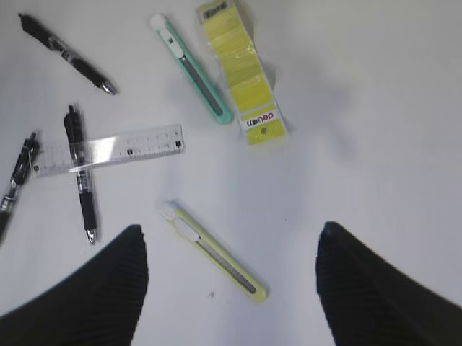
Report the depth value at the yellow knife. I need it in inches. -> Somewhere near 13.1 inches.
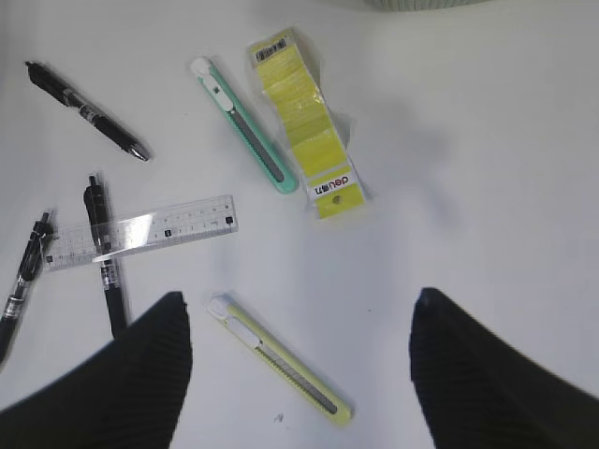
Report the depth value at the waste paper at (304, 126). I need it in inches. -> Somewhere near 13.3 inches.
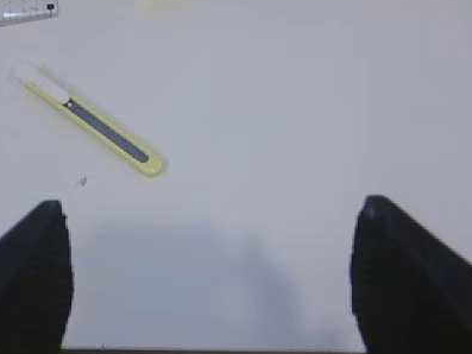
Report the depth value at the yellow knife at (88, 120). I need it in inches. -> Somewhere near 15.3 inches.
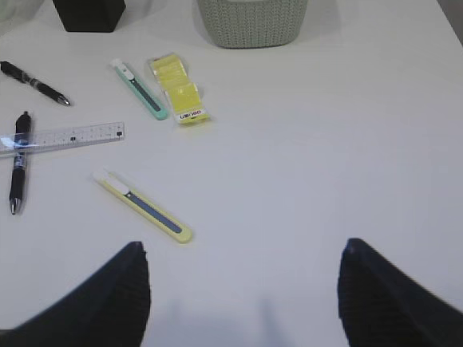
Report the depth value at the yellow knife at (144, 207). I need it in inches. -> Somewhere near 15.0 inches.
